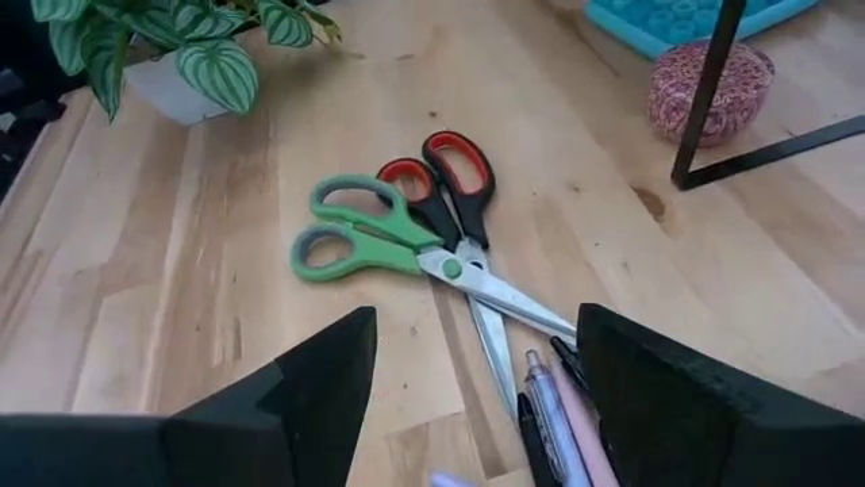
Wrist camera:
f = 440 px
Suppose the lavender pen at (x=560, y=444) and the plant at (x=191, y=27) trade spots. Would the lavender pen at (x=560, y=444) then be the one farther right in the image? no
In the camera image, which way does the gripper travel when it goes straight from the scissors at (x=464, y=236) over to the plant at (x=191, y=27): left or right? left
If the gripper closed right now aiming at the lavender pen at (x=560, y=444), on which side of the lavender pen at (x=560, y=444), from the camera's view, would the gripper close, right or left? left
